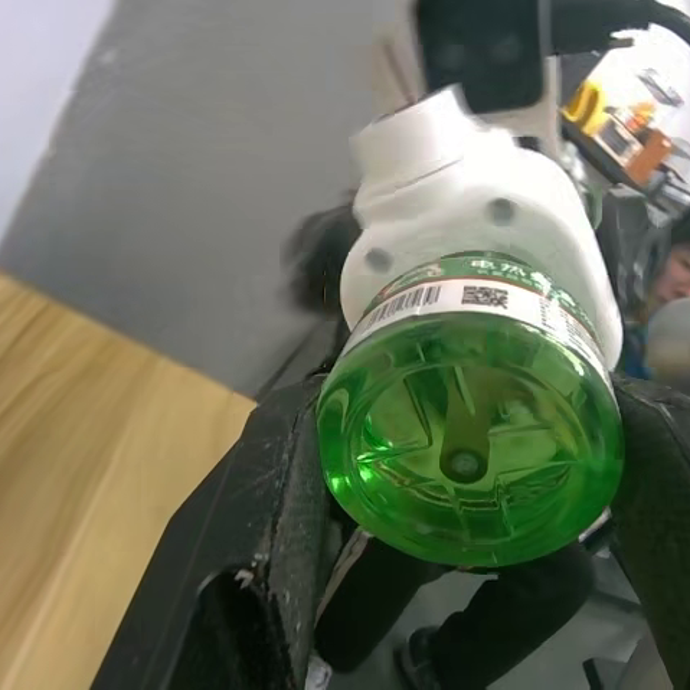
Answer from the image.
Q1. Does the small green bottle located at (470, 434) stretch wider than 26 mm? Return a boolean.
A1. True

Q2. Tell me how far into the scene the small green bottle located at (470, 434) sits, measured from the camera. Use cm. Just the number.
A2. 9

